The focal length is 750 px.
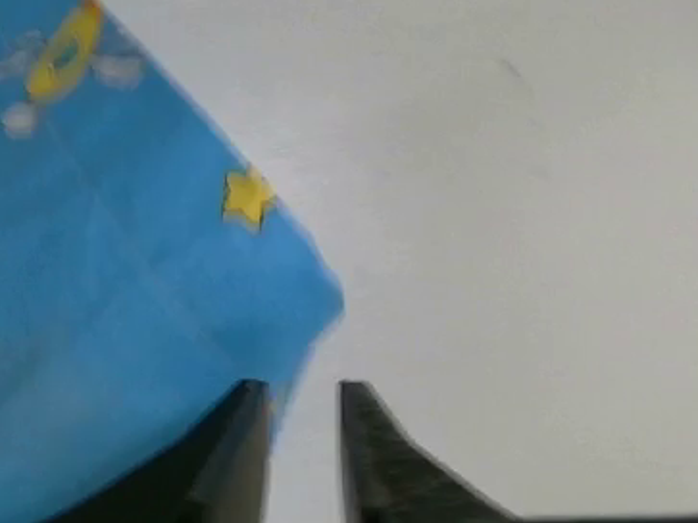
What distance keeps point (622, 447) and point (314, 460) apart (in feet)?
0.565

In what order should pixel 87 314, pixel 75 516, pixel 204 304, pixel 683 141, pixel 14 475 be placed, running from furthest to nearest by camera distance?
pixel 683 141 > pixel 204 304 > pixel 87 314 > pixel 14 475 > pixel 75 516

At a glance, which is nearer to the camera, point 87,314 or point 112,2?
point 87,314

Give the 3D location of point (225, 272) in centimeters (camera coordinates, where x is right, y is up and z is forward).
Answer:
(-4.9, -0.4, 30.0)

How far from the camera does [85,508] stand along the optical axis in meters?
0.082

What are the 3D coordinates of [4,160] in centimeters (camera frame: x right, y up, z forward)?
(-12.5, 3.6, 27.0)

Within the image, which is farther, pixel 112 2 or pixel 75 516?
pixel 112 2

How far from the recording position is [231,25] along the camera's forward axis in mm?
318

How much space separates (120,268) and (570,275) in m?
0.221

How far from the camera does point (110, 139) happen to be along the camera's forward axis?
28.8 centimetres

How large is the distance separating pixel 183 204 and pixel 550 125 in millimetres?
196

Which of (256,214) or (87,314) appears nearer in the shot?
(87,314)

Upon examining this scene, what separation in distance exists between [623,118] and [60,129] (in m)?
0.289

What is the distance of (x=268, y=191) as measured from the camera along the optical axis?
0.314 m

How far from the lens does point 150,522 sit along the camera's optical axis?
77mm

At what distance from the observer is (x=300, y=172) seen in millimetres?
322

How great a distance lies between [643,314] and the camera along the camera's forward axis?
0.402m

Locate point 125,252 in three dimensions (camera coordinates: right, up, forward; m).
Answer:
(-0.084, 0.003, 0.282)

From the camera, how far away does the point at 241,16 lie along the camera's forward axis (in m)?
0.321

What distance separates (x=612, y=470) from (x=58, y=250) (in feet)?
0.932

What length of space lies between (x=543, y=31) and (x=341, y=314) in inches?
7.43

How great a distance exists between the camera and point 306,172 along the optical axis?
324mm

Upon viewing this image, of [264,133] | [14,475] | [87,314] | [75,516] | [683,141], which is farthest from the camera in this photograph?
[683,141]
